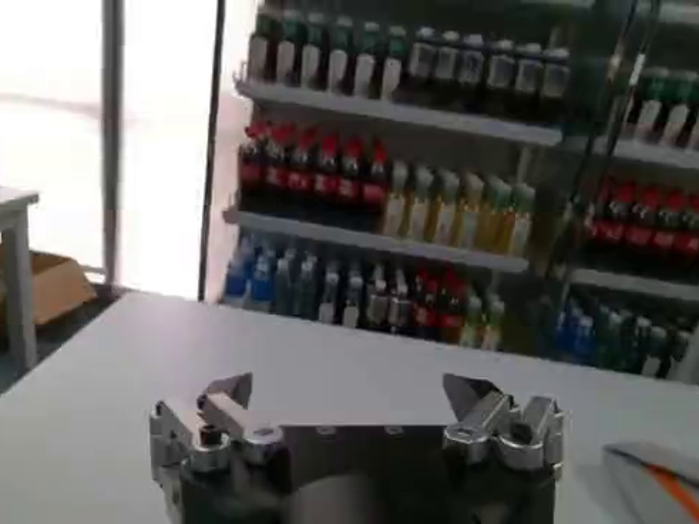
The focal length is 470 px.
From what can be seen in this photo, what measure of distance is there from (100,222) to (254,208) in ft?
3.637

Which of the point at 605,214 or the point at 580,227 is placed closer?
the point at 580,227

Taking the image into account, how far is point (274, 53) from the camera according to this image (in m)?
1.265

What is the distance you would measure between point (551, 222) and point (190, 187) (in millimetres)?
1439

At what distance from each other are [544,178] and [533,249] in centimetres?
21.2

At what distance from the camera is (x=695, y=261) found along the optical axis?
4.529 ft

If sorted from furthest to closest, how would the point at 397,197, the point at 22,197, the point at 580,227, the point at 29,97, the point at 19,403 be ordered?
the point at 29,97 → the point at 397,197 → the point at 580,227 → the point at 22,197 → the point at 19,403

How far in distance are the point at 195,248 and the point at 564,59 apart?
5.169ft

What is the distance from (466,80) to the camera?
4.184ft

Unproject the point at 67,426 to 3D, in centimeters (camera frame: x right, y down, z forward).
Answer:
(-23.3, 13.6, 37.0)

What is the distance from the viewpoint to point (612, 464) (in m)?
0.457

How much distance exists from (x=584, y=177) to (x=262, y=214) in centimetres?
84.2

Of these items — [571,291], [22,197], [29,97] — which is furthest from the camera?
[29,97]

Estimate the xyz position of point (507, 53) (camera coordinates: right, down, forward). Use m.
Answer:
(0.417, -0.554, 1.276)

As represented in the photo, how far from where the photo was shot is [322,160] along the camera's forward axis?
1.324 meters

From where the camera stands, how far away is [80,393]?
0.409m

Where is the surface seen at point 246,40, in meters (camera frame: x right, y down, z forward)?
(-0.305, -0.652, 1.373)

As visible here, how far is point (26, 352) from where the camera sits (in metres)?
1.091

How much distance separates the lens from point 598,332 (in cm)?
142.4

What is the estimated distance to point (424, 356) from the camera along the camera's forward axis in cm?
59.3

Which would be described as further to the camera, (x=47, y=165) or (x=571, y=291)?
(x=47, y=165)

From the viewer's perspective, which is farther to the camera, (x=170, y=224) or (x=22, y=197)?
(x=170, y=224)

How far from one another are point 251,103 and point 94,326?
4.185 ft
